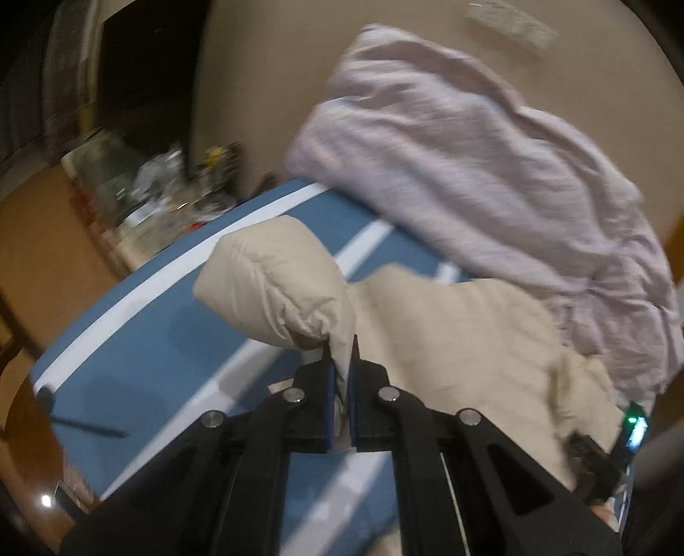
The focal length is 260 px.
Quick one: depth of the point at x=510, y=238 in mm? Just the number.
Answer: 363
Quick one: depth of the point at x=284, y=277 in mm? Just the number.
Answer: 111
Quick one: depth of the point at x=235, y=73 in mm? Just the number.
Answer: 537
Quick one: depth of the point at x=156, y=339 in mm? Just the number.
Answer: 197
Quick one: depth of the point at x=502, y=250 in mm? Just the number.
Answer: 375
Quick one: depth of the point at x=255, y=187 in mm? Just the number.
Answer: 780
